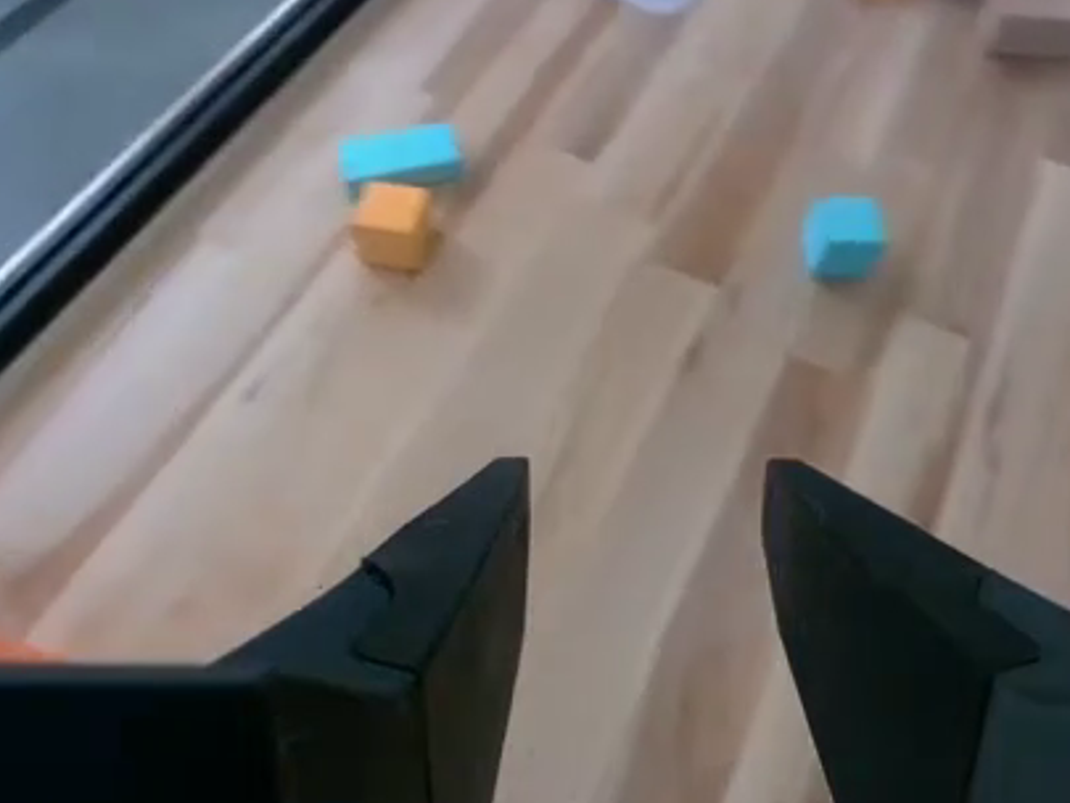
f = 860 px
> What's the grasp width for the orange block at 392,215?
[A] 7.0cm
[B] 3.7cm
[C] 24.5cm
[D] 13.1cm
B
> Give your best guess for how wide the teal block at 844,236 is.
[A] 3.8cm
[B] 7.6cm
A
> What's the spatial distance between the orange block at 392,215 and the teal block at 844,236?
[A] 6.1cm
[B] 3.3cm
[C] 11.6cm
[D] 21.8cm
D
